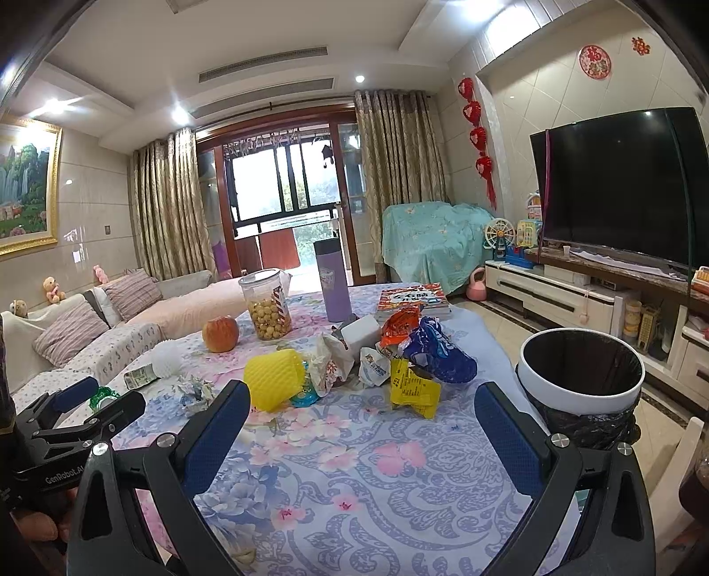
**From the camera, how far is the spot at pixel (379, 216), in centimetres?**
Depth: 252.3 centimetres.

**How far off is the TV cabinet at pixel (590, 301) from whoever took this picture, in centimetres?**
95.0 centimetres, roughly.

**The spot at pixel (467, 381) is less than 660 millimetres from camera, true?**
yes

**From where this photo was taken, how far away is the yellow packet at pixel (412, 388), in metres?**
Around 0.286 metres.

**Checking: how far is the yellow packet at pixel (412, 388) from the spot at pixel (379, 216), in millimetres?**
About 2428 millimetres.

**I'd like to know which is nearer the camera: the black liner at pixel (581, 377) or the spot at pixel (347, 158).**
the black liner at pixel (581, 377)

